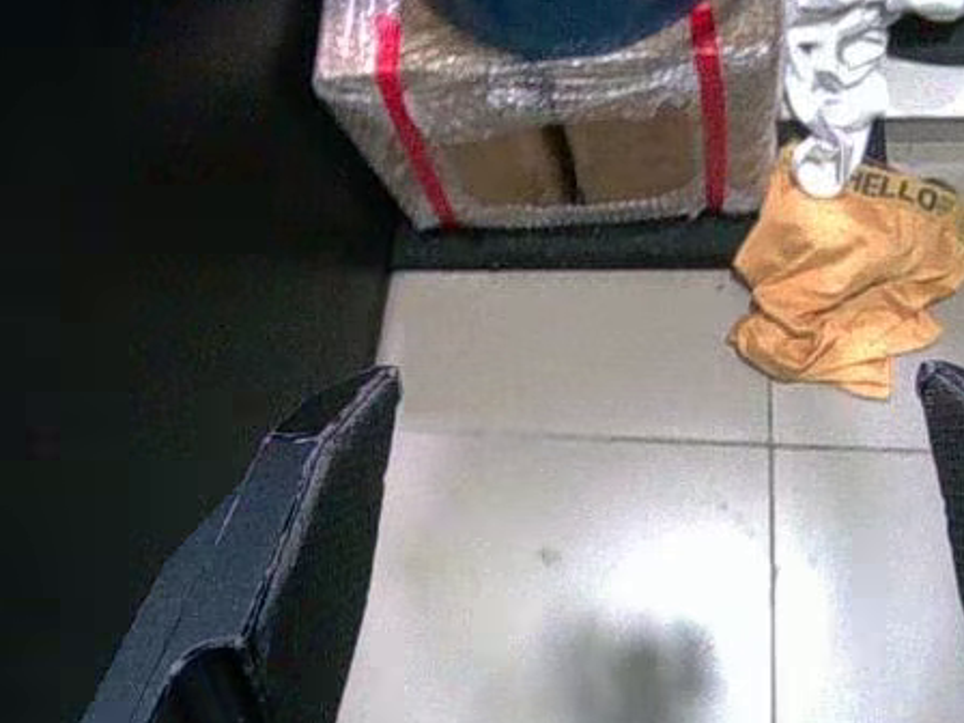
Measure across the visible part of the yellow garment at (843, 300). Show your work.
Real size ≈ 19.0 cm
Edge pixels: (822, 382), (878, 167)
Size in pixels = sqrt((878 - 822)^2 + (382 - 167)^2) = 222 px
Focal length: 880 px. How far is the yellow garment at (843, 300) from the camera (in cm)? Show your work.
Distance = focal length * real size / size in pixels = 880 * 19.0 / 222 = 75.3 cm
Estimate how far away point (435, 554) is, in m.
0.74
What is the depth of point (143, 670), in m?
0.07
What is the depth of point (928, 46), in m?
0.78
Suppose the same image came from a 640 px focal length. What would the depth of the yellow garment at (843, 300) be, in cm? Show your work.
Distance = focal length * real size / size in pixels = 640 * 19.0 / 222 = 54.8 cm
